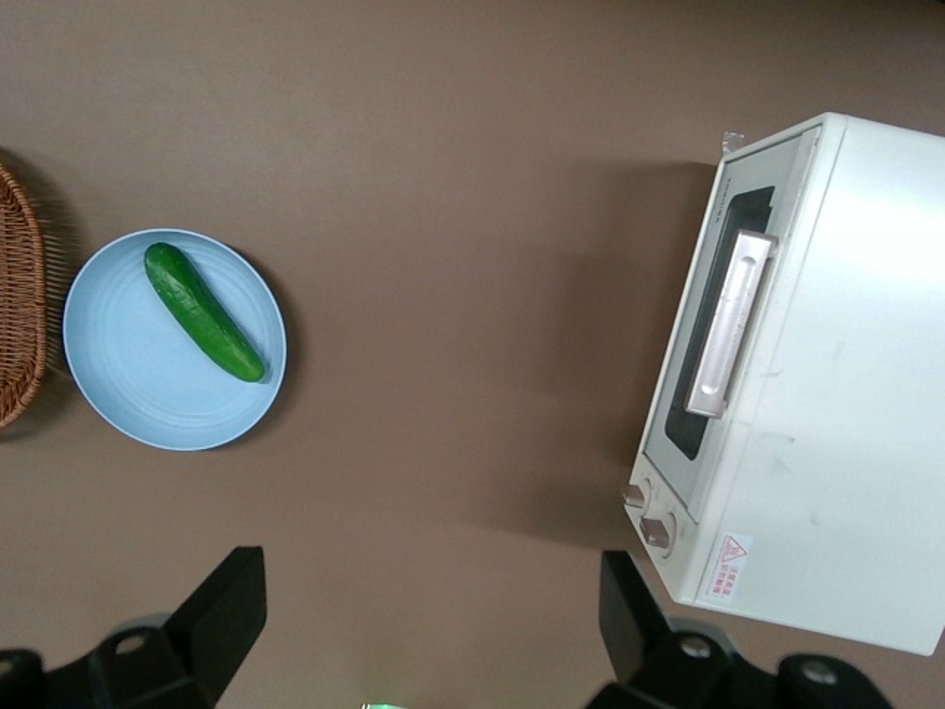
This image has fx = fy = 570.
Query: In Hebrew reading order, which of the cucumber or the handle would be read first?
A) the handle
B) the cucumber
Result: A
Query: Which way should the gripper drift, right or left, to bump into the basket at (x=21, y=237)?
A) right
B) left
Result: B
Query: From the camera's view, does putting your hand on the right side of the cucumber and pushing move the cucumber toward the handle?
A) no
B) yes
Result: A
